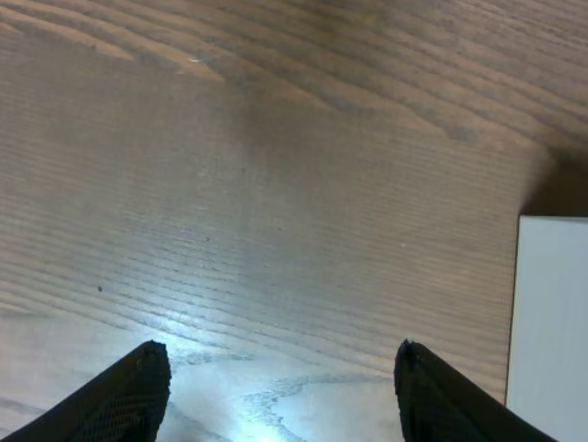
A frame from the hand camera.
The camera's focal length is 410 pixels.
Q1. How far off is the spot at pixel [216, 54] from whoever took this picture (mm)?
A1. 269

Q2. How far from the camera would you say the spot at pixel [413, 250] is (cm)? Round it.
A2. 30

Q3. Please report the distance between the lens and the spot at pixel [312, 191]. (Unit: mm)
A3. 285

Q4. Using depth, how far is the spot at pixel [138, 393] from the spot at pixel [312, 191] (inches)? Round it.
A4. 9

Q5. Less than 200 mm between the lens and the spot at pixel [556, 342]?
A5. no

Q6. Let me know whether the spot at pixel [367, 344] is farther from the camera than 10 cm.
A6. yes

